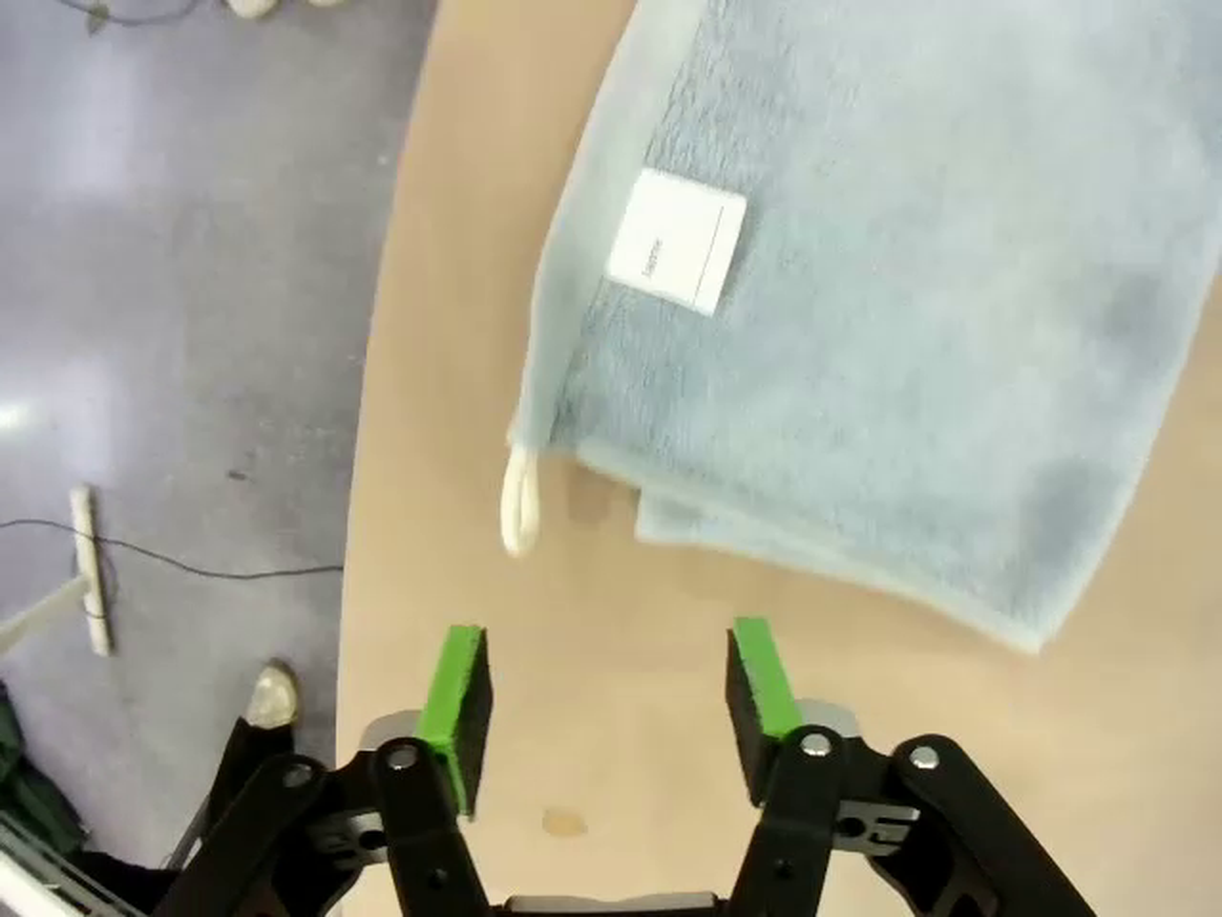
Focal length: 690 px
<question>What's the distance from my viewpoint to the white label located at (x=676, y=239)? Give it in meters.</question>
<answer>approximately 0.182 meters</answer>
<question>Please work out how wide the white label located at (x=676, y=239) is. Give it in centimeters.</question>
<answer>approximately 3.1 centimeters</answer>
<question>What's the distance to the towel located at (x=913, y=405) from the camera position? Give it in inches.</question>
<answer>approximately 7.3 inches</answer>
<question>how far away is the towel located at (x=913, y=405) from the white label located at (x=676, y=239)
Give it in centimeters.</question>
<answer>approximately 8.3 centimeters</answer>
